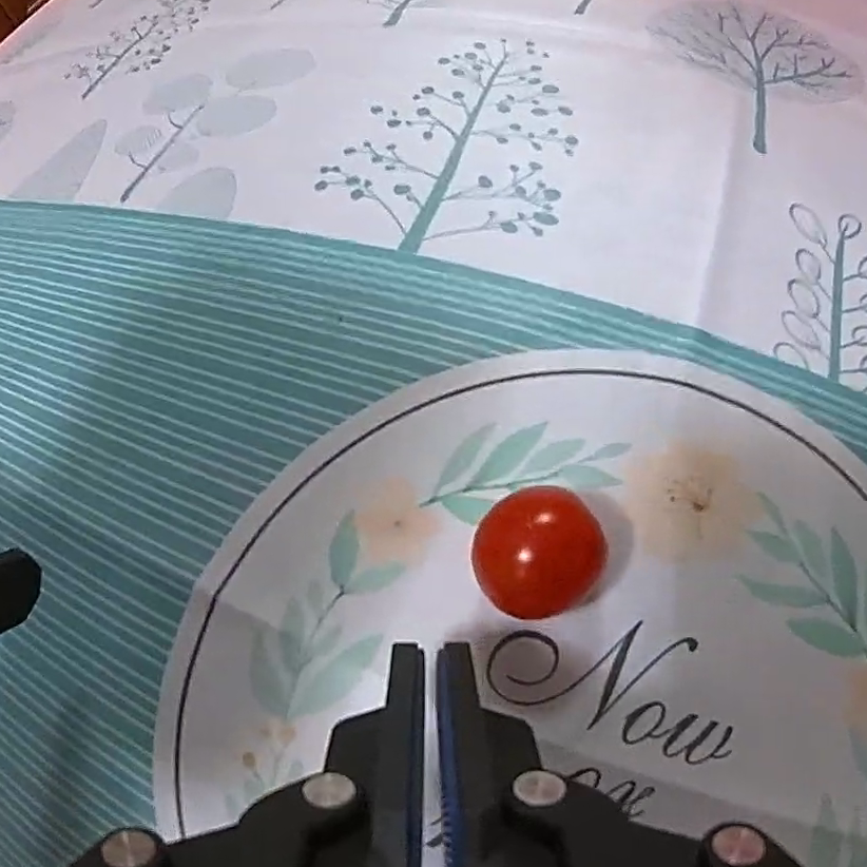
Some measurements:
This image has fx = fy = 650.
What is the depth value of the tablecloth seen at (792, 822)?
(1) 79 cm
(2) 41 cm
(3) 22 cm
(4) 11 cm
(4)
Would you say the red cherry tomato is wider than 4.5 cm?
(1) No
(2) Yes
(1)
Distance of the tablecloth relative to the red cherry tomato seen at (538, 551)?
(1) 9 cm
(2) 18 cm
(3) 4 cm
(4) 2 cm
(1)
